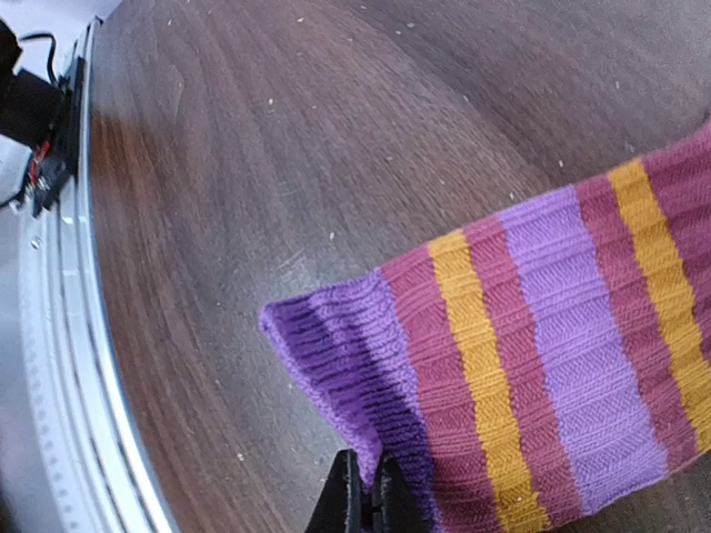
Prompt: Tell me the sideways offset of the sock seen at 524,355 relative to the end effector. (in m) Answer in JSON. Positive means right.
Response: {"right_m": 0.037}

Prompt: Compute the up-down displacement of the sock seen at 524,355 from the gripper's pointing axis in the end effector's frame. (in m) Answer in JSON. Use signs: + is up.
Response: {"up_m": 0.034}

